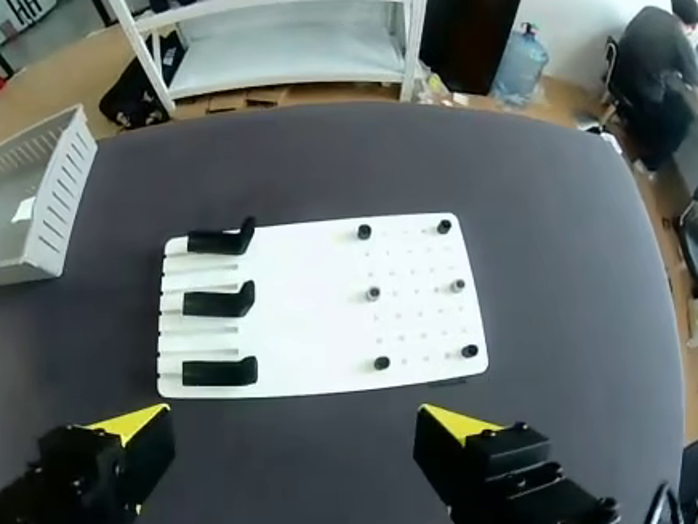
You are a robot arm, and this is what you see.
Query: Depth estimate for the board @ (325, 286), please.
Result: The board @ (325, 286) sits 300 millimeters from the camera.
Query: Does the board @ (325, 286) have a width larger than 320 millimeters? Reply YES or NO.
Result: NO
